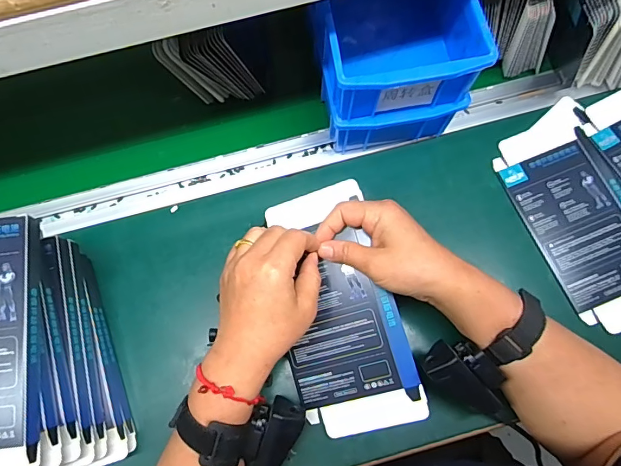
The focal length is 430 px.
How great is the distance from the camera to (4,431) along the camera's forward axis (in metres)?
0.274

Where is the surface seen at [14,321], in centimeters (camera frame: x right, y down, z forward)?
(-21.2, 6.4, 29.2)

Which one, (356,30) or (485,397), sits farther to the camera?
(356,30)

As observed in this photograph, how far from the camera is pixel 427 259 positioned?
0.351 m

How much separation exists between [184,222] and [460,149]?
312 millimetres

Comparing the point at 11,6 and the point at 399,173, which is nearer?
the point at 11,6

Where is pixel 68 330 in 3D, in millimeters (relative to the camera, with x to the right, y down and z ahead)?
(-205, 83, 345)

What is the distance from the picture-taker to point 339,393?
38.4 cm

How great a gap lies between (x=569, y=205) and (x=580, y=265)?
64 mm

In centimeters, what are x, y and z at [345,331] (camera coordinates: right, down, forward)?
(3.2, 9.1, 39.0)

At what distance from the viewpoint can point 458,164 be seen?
0.481 m

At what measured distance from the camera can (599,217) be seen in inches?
18.25

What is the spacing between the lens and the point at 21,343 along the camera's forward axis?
289 millimetres

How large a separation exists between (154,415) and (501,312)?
12.88 inches

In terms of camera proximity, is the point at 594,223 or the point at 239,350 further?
the point at 594,223

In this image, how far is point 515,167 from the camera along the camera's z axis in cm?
47.8

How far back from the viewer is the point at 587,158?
482 millimetres

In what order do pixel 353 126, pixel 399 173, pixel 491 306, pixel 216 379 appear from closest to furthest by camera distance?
pixel 216 379 < pixel 491 306 < pixel 353 126 < pixel 399 173

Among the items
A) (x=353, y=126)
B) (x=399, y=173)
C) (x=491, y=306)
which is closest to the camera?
(x=491, y=306)

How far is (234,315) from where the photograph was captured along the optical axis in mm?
327

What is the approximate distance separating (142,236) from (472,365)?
0.339 metres

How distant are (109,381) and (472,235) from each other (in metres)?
0.390

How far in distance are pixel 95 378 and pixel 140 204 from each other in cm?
18.5
